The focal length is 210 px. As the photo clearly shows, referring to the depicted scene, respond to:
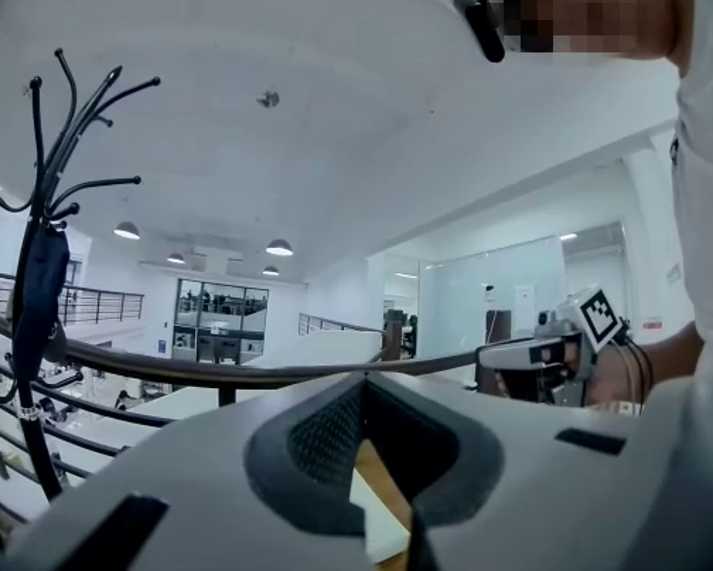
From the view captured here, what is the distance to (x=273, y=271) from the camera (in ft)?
20.992

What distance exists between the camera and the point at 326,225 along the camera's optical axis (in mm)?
5146

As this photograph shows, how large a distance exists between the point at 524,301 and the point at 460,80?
3.042m

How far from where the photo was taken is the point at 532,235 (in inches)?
104.93

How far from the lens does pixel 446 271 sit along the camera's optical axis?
4.237 meters

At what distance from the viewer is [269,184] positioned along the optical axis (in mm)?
3709

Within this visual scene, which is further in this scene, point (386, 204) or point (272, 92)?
point (386, 204)

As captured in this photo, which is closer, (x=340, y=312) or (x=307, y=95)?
(x=307, y=95)

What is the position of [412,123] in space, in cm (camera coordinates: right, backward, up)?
(73.9, -230.2, 209.1)

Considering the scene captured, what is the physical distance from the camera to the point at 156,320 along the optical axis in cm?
523.2

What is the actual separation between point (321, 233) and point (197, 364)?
502.3cm

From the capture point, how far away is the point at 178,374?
0.557 m

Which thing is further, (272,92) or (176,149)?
(176,149)

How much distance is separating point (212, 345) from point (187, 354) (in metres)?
0.959

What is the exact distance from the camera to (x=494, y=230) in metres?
3.279

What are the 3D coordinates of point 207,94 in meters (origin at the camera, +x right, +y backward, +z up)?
(-1.855, -1.712, 2.329)

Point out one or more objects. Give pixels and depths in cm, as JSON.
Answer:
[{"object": "curved railing", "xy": [184, 369], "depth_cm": 57.1}]

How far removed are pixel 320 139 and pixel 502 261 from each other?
3.436m
